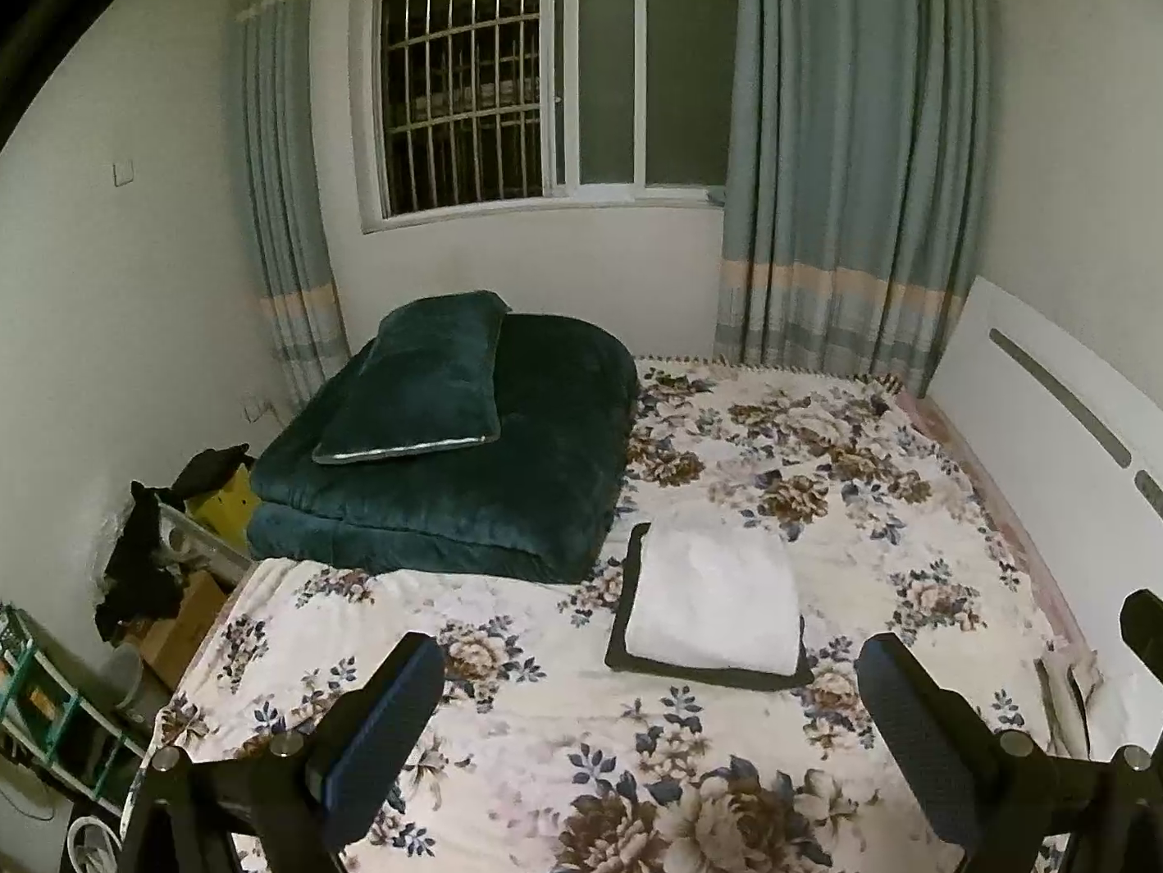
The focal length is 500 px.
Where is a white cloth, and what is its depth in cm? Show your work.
Pixel: (715, 592)
Edge pixels: (636, 591), (798, 603)
Span in pixels = √((798 - 636)² + (603 - 591)²) = 162 px
True span ≈ 25.5 cm
Distance from the camera = focal length · true span / span in pixels = 500 · 25.5 / 162 = 78.7 cm
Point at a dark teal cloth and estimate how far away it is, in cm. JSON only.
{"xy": [523, 504], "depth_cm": 82.5}
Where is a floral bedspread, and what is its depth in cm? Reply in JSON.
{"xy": [596, 829], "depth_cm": 51.9}
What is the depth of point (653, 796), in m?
0.56
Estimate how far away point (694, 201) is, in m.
1.43
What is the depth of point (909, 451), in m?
1.16
